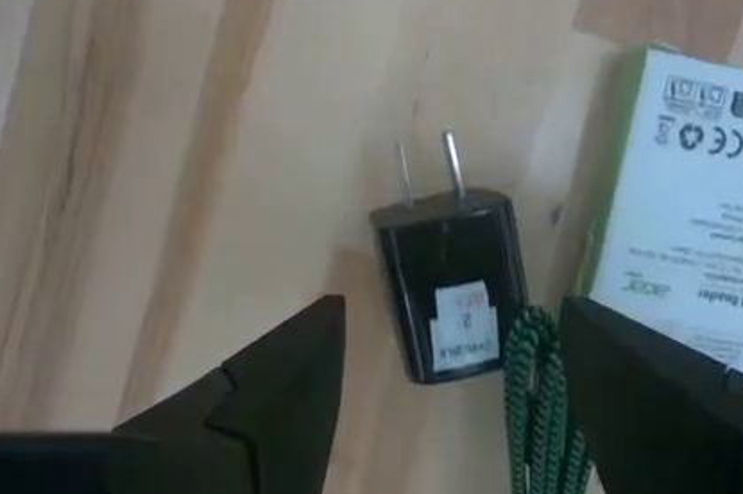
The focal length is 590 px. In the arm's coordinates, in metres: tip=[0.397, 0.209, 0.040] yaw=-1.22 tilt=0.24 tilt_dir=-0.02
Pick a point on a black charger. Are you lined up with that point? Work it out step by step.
Black charger: at (446, 231)
Spot straight below the gripper: (439, 287)
Gap right in the picture: about 0.001 m
Gap up in the picture: about 0.012 m
Picture right, in the arm's axes = (cos(yaw), sin(yaw)) = (cos(-1.22), sin(-1.22)) = (0.344, -0.939)
Picture up, in the arm's axes = (-sin(yaw), cos(yaw)) = (0.939, 0.344)
Move = gap right * picture right + gap up * picture up = 0.001 * (0.344, -0.939) + 0.012 * (0.939, 0.344) = (0.012, 0.003) m
Goal = tip + move = (0.397, 0.209) + (0.012, 0.003) = (0.409, 0.212) m
Distance to move = sqrt(0.012^2 + 0.003^2) = 0.012 m
Lined up (within 0.02 m)? 0.012 < 0.02, so yes
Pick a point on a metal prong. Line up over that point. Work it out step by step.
Metal prong: at (446, 138)
Spot straight below the gripper: (439, 287)
Gap right in the picture: about 0.007 m
Gap up in the picture: about 0.033 m
Picture right, in the arm's axes = (cos(yaw), sin(yaw)) = (cos(-1.22), sin(-1.22)) = (0.344, -0.939)
Picture up, in the arm's axes = (-sin(yaw), cos(yaw)) = (0.939, 0.344)
Move = gap right * picture right + gap up * picture up = 0.007 * (0.344, -0.939) + 0.033 * (0.939, 0.344) = (0.033, 0.005) m
Goal = tip + move = (0.397, 0.209) + (0.033, 0.005) = (0.430, 0.214) m
Distance to move = sqrt(0.033^2 + 0.005^2) = 0.033 m
Already lined up (within 0.02 m)? 0.033 >= 0.02, so no
